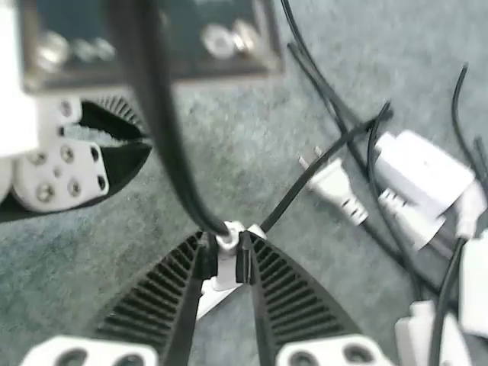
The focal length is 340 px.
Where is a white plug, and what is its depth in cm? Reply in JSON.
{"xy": [331, 183], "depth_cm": 21.2}
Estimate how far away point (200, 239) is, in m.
0.119
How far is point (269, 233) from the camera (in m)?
0.211
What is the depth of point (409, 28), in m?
0.273
